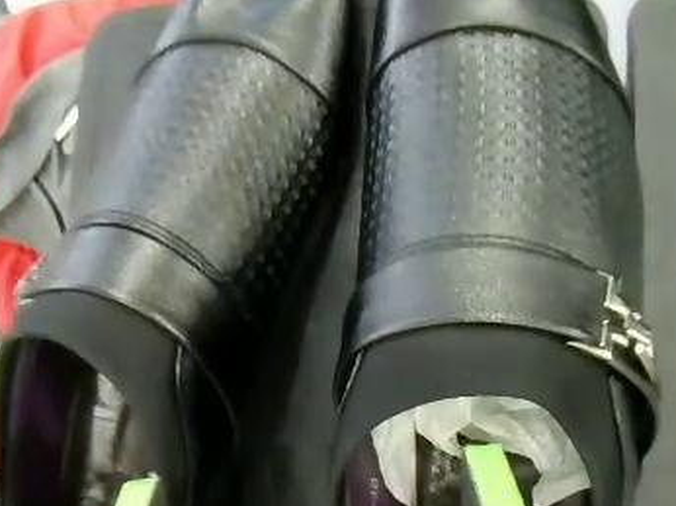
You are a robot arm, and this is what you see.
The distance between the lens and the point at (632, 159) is 20.9 centimeters.
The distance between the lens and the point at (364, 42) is 24.5 centimeters.
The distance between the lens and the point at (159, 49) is 23.5 centimeters.
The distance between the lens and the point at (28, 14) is 61.7 centimeters.
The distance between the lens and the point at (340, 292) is 26.2 centimeters.
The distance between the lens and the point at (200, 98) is 21.7 centimeters.
